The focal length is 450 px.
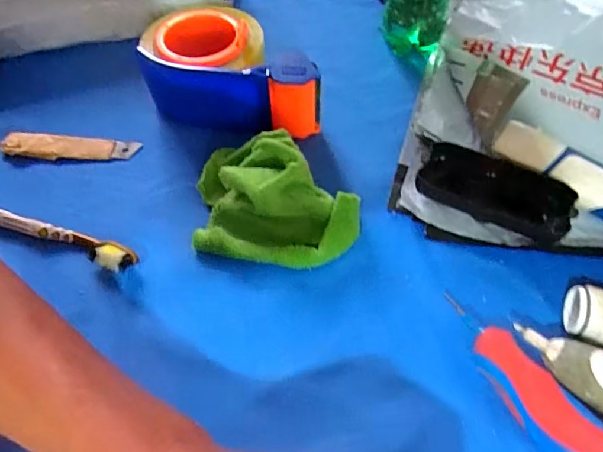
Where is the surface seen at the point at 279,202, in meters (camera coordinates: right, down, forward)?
(-0.015, -0.016, 0.319)

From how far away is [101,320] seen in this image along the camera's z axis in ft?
1.01

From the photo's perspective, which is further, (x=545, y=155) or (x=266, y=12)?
(x=266, y=12)

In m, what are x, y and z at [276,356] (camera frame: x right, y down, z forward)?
(-0.016, 0.084, 0.293)

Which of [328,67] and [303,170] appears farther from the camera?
[328,67]

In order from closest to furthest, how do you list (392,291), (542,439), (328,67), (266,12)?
(542,439) < (392,291) < (328,67) < (266,12)

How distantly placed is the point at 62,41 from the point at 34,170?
0.15 metres

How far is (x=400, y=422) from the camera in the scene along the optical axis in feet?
0.88

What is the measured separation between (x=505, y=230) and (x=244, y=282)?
0.19 meters

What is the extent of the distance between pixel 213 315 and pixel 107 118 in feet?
0.73

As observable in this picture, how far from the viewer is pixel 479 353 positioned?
0.28m

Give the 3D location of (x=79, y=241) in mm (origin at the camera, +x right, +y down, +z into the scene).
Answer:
(-162, 11, 338)

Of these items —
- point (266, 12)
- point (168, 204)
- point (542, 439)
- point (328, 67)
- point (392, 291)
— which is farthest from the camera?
point (266, 12)

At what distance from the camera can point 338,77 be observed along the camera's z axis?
44.1cm

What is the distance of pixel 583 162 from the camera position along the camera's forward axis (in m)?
0.33

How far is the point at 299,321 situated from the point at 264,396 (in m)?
0.05

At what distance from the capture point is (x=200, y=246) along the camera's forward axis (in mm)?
327

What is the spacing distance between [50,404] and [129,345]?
8.0cm

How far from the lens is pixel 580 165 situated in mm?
329

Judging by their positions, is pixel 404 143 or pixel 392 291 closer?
pixel 392 291

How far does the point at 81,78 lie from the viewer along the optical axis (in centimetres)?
43.8

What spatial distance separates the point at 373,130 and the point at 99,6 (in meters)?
0.28

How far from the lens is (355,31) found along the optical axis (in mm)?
469
